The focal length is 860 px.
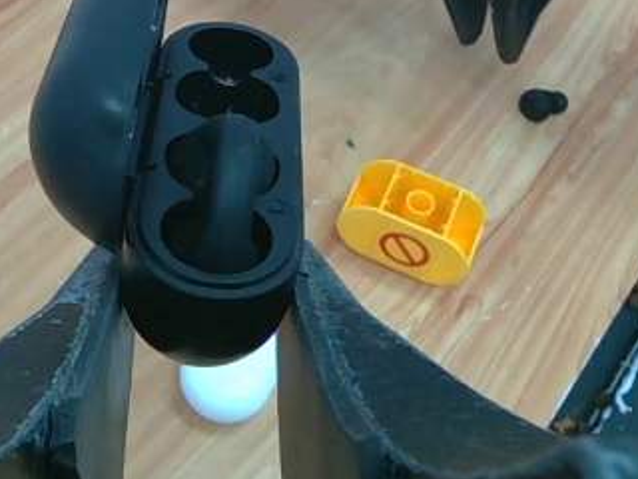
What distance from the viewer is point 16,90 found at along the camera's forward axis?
0.445 meters

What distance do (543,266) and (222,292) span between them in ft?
1.180

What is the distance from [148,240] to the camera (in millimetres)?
106

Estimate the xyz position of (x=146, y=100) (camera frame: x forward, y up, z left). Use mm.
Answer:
(119, 20, 25)

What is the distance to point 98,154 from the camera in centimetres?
10.2

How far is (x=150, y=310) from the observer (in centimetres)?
11.0

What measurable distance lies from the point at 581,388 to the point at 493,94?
0.173m

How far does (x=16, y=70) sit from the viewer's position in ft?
1.486

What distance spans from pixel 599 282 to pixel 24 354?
391 mm

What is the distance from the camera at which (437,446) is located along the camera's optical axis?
0.234 feet

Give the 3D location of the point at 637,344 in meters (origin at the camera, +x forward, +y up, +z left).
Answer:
(0.431, -0.048, -0.147)

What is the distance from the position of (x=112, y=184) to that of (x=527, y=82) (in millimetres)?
442

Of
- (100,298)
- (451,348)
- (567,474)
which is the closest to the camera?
(567,474)

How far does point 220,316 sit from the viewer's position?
0.107 metres

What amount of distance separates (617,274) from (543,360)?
0.220 feet

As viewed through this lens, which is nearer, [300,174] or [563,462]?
[563,462]

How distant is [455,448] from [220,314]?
4.3cm

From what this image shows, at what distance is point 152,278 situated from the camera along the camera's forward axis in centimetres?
10.5

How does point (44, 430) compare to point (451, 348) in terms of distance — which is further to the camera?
point (451, 348)

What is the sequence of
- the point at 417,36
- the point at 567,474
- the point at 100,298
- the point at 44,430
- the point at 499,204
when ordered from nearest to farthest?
the point at 567,474, the point at 44,430, the point at 100,298, the point at 499,204, the point at 417,36

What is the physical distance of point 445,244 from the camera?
1.286 ft

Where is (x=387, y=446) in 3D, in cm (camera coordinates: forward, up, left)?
(7.0, -1.6, -0.5)
